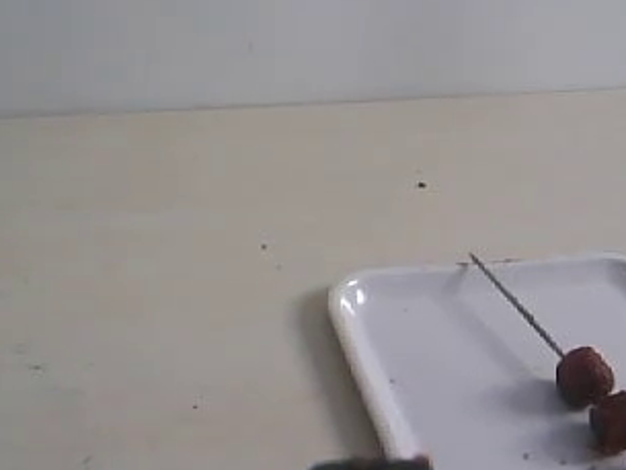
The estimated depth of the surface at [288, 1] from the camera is 65.9 centimeters.
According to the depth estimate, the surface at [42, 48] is 62.7 centimeters from the camera.
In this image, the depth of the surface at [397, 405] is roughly 45.8 centimeters.
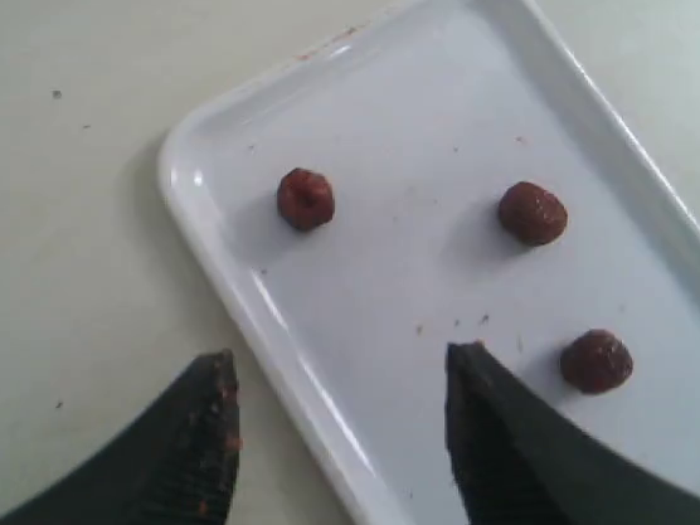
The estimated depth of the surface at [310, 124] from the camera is 28.5 centimeters.
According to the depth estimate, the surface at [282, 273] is 26.9 centimeters from the camera.
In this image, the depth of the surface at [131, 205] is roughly 26.6 centimeters.
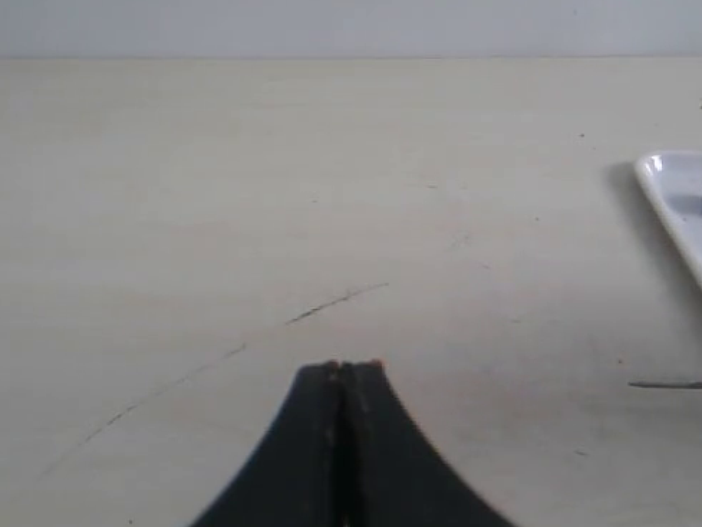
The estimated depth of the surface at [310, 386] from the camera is 10.7 centimeters.
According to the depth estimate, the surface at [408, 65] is 66.9 centimeters from the camera.
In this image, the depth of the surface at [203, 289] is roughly 40.4 centimeters.
